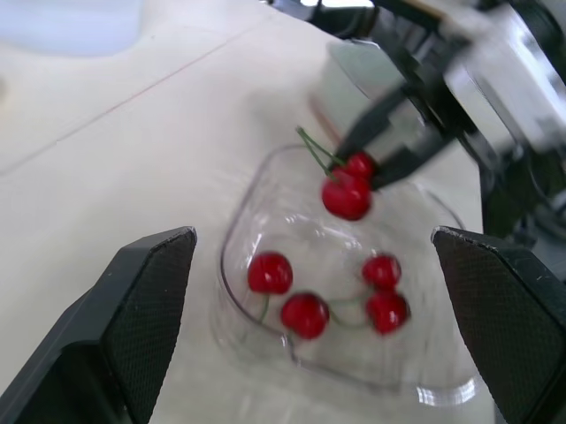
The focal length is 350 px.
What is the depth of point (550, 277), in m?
0.066
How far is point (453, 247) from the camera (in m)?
0.091
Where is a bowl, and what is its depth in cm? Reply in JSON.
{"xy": [281, 216], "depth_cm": 30.1}
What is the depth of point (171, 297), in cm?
8.0
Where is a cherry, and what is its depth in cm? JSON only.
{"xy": [305, 314], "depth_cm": 22.6}
